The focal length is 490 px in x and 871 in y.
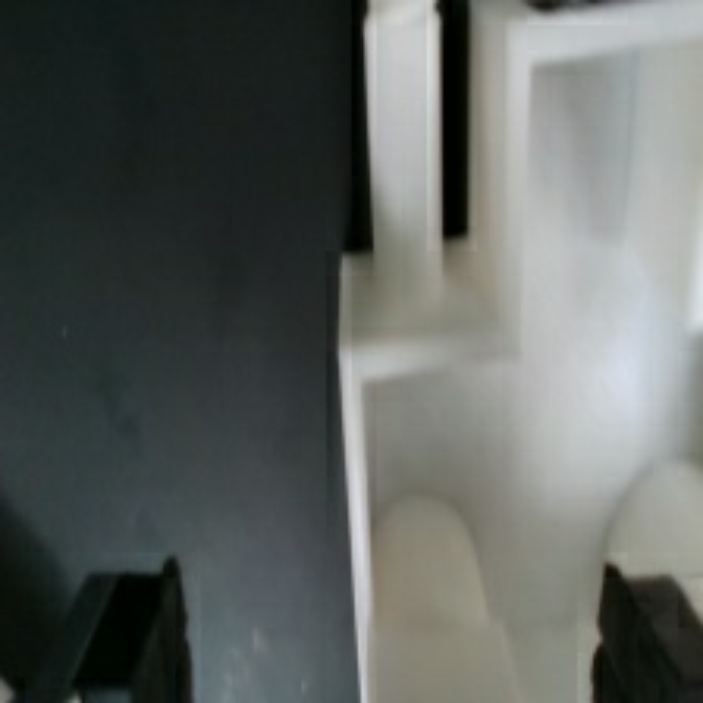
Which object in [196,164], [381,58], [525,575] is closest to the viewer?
[381,58]

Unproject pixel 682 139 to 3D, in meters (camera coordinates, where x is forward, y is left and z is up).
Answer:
(0.097, -0.064, 0.023)

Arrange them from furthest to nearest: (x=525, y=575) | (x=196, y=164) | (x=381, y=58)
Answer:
(x=525, y=575) > (x=196, y=164) > (x=381, y=58)

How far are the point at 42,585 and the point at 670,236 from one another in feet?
0.562

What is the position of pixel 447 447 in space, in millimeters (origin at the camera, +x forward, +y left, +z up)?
(131, -24, -15)

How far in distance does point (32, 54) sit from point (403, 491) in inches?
4.18

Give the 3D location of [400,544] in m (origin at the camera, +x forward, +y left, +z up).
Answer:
(0.126, -0.011, -0.029)

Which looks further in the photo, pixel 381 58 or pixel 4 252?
pixel 4 252

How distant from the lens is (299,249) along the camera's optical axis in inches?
4.83

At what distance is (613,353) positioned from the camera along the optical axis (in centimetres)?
12.6

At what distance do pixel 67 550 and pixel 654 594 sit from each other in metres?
0.146

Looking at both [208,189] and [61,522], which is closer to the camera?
[208,189]

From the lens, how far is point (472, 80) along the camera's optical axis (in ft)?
0.370

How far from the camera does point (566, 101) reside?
0.113 metres

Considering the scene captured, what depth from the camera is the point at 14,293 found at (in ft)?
0.410

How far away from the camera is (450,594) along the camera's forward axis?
11.7 cm

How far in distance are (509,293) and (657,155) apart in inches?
1.61

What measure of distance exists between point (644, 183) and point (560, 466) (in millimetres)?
45

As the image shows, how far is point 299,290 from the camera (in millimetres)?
125

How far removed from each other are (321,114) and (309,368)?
37 mm

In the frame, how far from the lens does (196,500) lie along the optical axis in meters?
0.140

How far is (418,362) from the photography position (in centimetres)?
9.6
